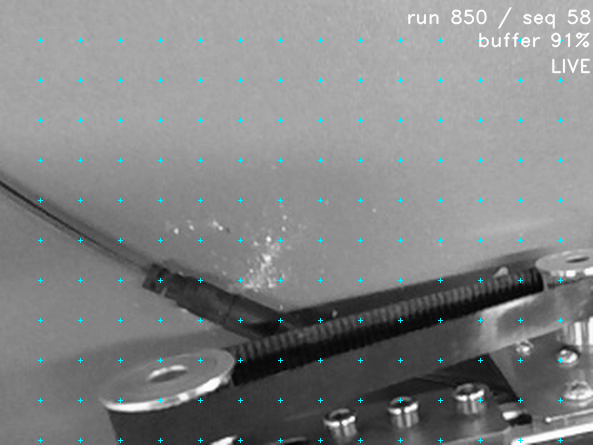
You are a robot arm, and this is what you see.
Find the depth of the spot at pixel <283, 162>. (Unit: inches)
8.2 inches
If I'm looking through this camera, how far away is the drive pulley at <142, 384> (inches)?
6.3 inches
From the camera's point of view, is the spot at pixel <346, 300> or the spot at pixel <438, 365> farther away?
The spot at pixel <346, 300>
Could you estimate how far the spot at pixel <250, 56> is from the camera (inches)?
8.0 inches
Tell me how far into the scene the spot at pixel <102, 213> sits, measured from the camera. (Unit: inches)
8.3 inches
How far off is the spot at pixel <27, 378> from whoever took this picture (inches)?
8.7 inches
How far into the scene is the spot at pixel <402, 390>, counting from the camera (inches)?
6.9 inches
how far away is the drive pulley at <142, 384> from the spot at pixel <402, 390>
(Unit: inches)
2.4 inches
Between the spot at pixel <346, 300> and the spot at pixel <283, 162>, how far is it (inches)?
1.7 inches
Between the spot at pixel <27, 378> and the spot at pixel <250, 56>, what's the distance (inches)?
4.3 inches
